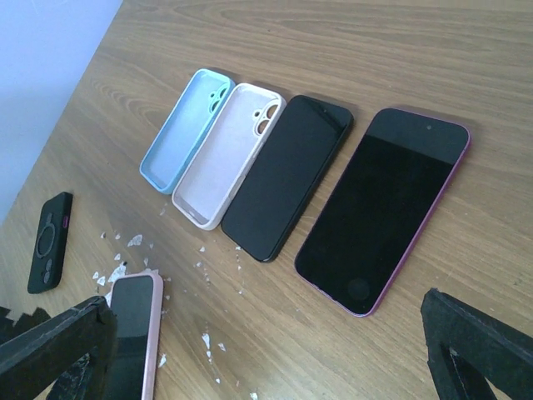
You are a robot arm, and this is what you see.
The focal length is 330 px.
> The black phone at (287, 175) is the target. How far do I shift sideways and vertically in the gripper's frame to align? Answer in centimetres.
Go 1.7 centimetres right and 3.4 centimetres down.
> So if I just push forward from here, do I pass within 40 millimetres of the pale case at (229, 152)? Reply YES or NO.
NO
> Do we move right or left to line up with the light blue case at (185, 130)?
Confirmed: left.
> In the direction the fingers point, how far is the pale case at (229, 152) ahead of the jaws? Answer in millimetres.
The pale case at (229, 152): 254 millimetres.
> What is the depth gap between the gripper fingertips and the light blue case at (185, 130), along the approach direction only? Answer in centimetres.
31.6 centimetres in the pointing direction.
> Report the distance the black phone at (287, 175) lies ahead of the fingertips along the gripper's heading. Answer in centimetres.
Roughly 19.3 centimetres.
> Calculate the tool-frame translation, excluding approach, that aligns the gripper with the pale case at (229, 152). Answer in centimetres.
You'd move 4.0 centimetres left and 3.2 centimetres down.
